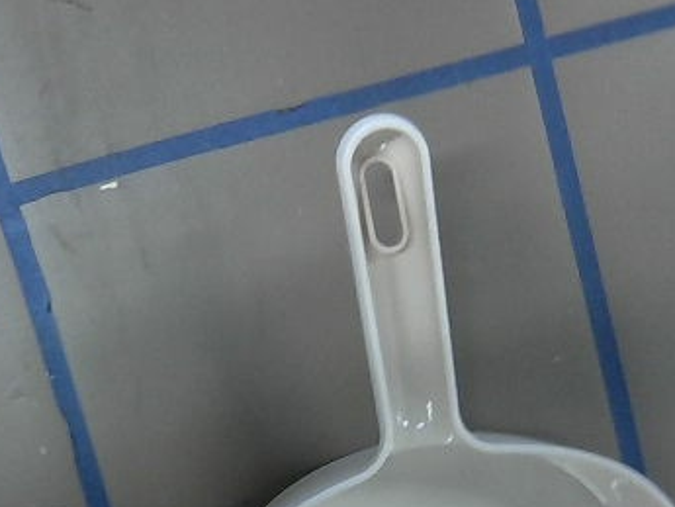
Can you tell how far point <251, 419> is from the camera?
About 40.0cm
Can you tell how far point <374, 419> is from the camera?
About 40.6cm
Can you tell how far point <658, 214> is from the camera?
About 41.7cm
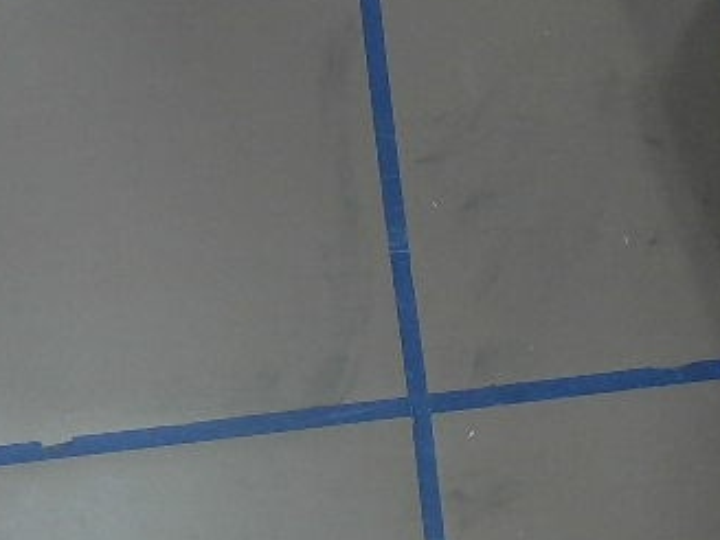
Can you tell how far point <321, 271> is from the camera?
About 50.5cm
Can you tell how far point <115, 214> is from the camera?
About 50.9cm
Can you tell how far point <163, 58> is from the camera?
About 51.1cm
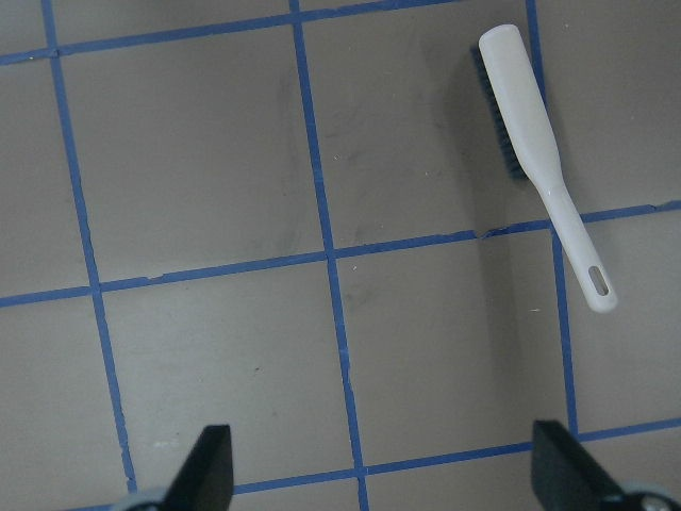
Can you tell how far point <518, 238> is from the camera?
About 51.8cm
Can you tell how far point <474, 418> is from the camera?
About 53.6cm
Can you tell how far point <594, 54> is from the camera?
About 50.1cm
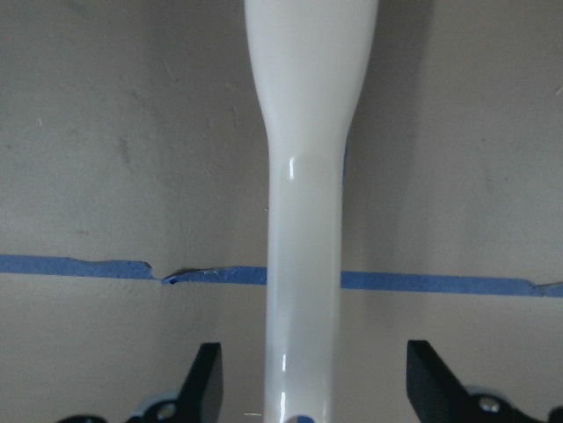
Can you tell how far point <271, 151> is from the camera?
About 13.2cm
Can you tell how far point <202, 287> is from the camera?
About 20.4cm
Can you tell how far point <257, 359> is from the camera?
About 22.0cm
